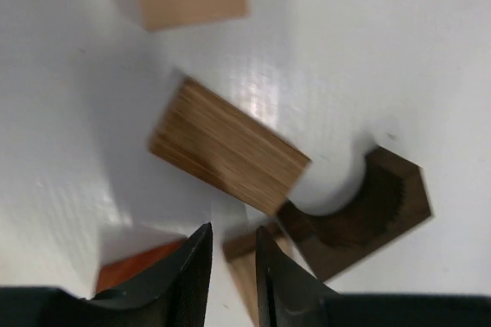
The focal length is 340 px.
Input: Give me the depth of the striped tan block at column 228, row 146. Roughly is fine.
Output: 5 in.
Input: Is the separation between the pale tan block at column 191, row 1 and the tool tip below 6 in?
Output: Yep.
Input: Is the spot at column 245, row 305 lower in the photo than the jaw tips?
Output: Yep.
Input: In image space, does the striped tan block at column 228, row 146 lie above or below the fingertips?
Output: Above.
